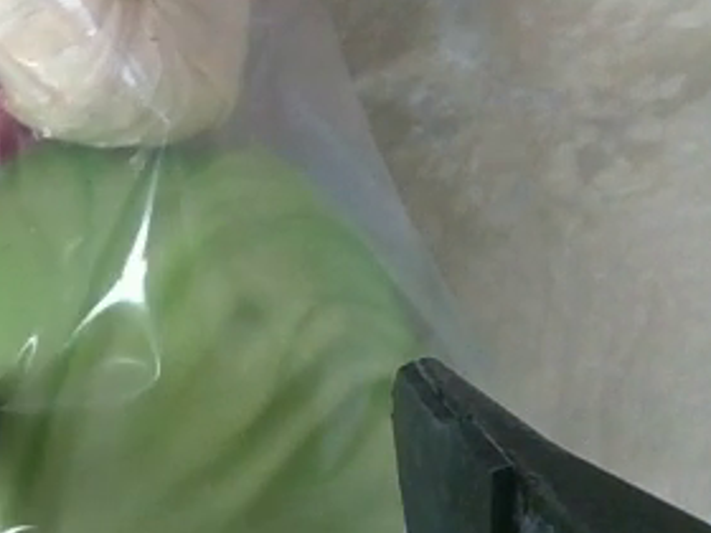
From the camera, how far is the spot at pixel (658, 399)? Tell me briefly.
The camera sees the spot at pixel (658, 399) at a depth of 0.208 metres.
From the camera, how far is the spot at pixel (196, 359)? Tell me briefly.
The camera sees the spot at pixel (196, 359) at a depth of 0.145 metres.
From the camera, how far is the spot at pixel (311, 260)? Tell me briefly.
The camera sees the spot at pixel (311, 260) at a depth of 0.156 metres.
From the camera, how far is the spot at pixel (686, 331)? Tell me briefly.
The camera sees the spot at pixel (686, 331) at a depth of 0.204 metres.
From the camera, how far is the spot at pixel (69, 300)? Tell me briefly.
The camera sees the spot at pixel (69, 300) at a depth of 0.147 metres.
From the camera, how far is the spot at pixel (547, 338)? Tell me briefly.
The camera sees the spot at pixel (547, 338) at a depth of 0.210 metres.
